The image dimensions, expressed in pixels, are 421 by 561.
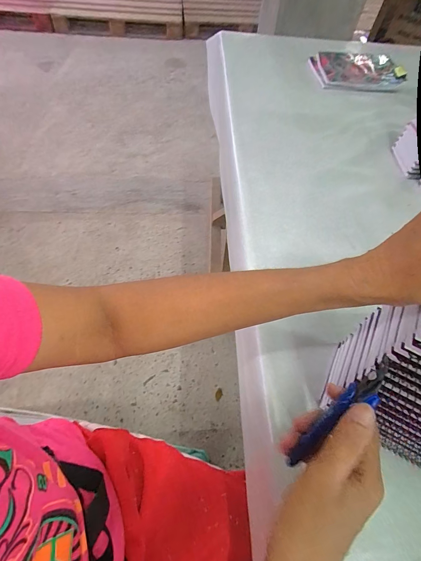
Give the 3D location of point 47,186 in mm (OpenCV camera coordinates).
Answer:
(-892, -515, 1628)

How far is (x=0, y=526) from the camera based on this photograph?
0.18 metres

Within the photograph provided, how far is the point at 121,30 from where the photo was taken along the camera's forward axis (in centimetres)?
216.2

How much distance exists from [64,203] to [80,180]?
212 millimetres

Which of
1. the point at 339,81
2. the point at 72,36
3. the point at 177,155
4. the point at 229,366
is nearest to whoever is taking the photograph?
the point at 339,81

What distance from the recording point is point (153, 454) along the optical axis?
46.0 cm

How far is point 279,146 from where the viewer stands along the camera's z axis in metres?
0.59

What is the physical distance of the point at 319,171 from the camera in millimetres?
568

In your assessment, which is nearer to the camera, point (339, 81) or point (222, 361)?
point (339, 81)

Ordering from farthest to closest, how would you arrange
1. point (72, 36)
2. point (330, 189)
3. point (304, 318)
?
point (72, 36), point (330, 189), point (304, 318)

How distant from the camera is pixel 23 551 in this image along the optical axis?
197mm

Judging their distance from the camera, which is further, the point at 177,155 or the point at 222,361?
the point at 177,155

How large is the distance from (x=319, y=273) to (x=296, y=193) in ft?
1.17

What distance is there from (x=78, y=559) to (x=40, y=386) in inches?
37.81

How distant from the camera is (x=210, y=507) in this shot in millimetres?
442

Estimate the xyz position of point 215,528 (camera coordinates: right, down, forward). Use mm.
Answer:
(7, 363, 436)

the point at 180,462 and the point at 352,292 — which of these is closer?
the point at 352,292

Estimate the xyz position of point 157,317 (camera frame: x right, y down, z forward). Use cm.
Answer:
(-4.6, 3.2, 25.8)

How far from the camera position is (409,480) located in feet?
1.00

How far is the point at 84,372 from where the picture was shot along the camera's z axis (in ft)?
3.67

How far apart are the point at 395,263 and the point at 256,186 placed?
0.38 metres

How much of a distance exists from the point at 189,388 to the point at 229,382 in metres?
0.15

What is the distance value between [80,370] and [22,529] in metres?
1.01
